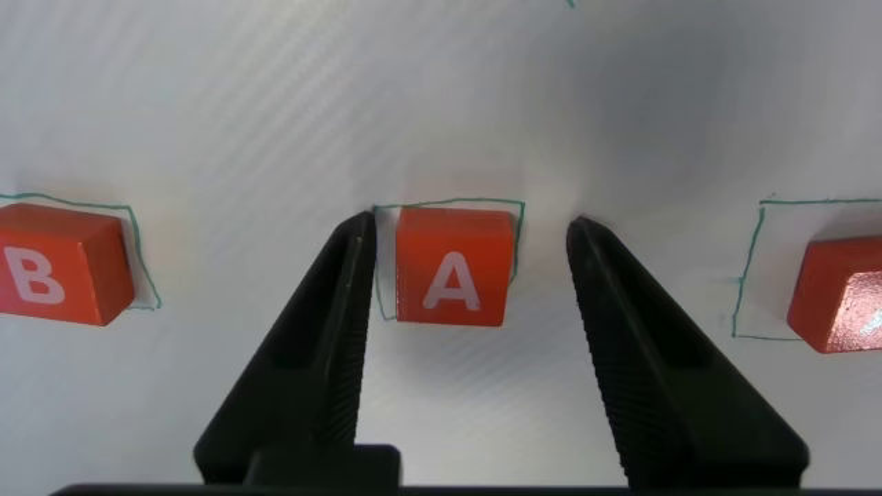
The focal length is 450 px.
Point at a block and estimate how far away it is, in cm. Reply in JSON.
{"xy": [65, 276], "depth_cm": 12.0}
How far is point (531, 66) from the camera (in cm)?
10.6
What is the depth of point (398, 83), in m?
0.108
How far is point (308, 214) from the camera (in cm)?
12.6
